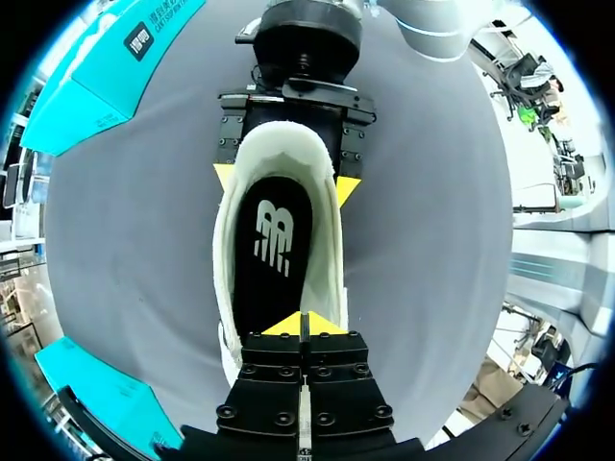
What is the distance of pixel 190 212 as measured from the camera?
0.184 meters

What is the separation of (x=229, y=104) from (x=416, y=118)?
227 millimetres

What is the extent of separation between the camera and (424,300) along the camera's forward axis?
217 mm

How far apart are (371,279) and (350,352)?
14.5 centimetres

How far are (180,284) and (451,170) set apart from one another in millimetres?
365

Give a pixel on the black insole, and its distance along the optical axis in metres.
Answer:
[274, 250], 0.155 metres

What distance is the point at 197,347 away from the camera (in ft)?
0.621

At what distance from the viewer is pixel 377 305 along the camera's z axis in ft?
0.687

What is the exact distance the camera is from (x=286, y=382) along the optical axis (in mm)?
61

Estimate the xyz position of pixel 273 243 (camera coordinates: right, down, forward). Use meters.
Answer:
(-0.025, 0.006, 0.155)

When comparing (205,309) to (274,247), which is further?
(205,309)

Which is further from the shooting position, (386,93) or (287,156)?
(386,93)

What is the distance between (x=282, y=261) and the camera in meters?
0.157

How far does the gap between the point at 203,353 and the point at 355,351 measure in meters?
0.208

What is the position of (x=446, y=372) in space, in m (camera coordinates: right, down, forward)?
(0.253, 0.246, 0.236)

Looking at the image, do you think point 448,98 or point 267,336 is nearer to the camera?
point 267,336

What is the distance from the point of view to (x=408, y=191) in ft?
0.682

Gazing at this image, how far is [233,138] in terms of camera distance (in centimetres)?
14.5
